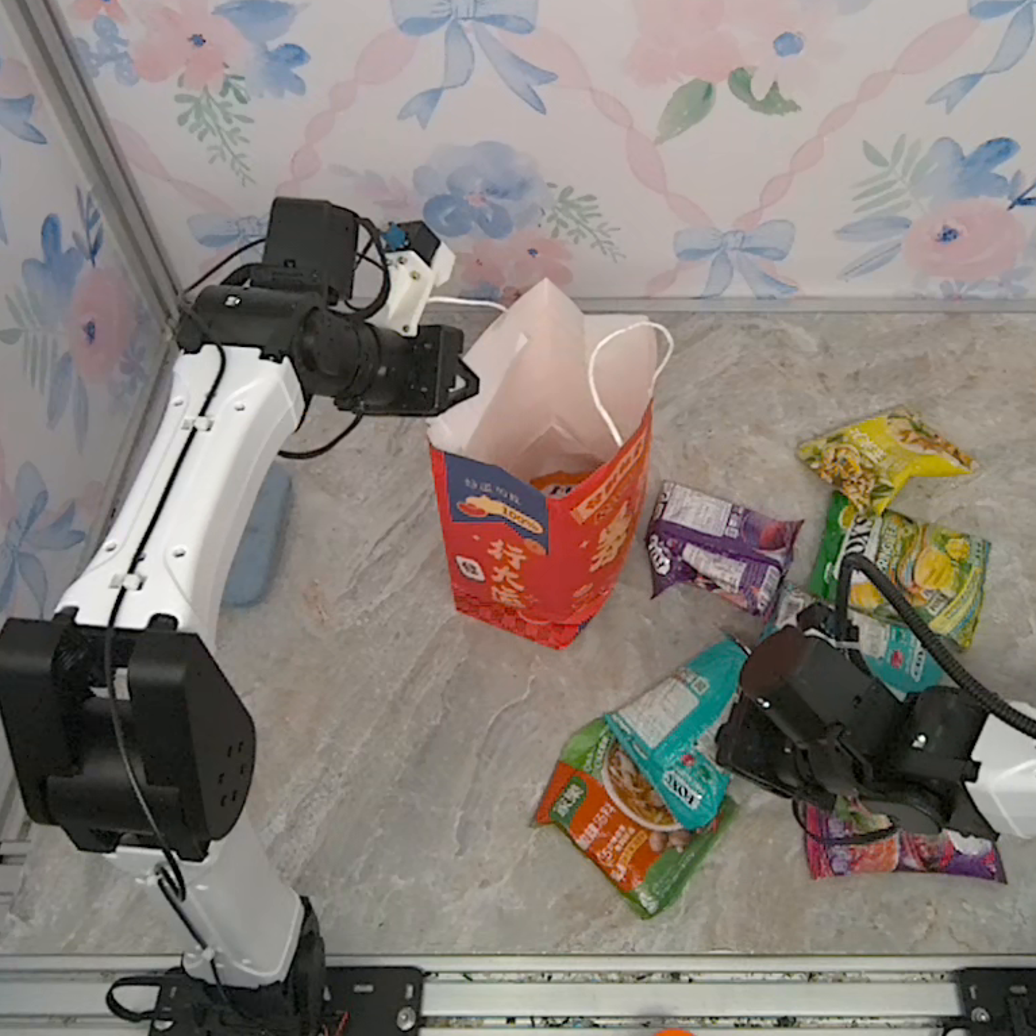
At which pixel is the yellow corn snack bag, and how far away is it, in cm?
(870, 462), 104.3 cm
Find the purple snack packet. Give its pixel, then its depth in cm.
(726, 551), 97.1 cm
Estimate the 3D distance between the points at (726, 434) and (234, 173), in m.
0.619
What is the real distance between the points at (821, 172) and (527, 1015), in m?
0.863
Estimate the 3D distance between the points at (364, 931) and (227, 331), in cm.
50.5
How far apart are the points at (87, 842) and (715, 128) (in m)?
0.867
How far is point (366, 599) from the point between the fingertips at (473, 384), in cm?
27.9
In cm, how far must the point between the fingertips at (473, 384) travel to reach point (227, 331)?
28.2
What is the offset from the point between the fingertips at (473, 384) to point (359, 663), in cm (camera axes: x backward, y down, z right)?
-9.7, 25.8, -11.7
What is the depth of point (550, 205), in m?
1.164
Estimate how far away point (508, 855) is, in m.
0.831
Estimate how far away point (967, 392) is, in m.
1.156
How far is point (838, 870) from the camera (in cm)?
81.7
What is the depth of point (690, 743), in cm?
85.8
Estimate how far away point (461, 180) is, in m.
1.138
